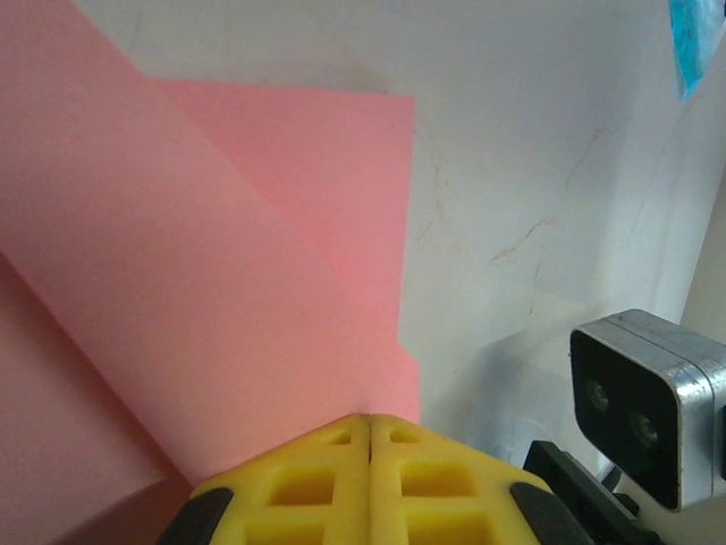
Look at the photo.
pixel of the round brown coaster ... round brown coaster not found
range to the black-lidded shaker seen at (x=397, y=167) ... no black-lidded shaker in view
